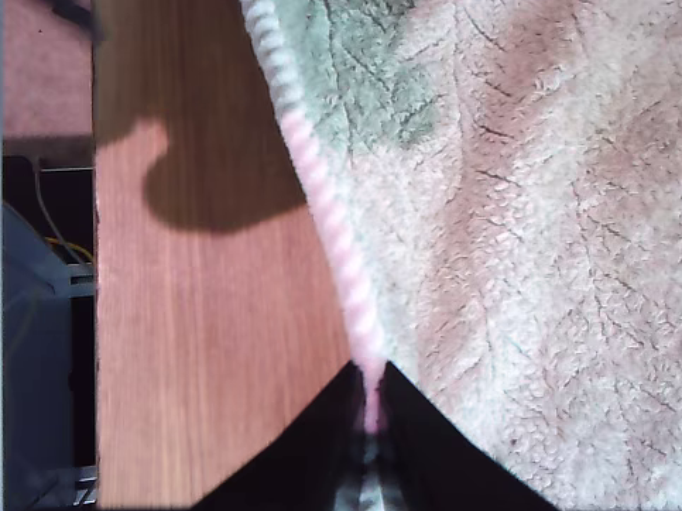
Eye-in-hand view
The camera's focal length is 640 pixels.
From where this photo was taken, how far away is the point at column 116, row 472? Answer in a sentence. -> From where the picture was taken, the point at column 116, row 472 is about 178 mm away.
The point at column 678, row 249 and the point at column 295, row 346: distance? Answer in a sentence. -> The 3D distance between the point at column 678, row 249 and the point at column 295, row 346 comes to 127 mm.
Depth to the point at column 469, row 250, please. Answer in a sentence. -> Seen from the camera, the point at column 469, row 250 lies at a depth of 194 mm.
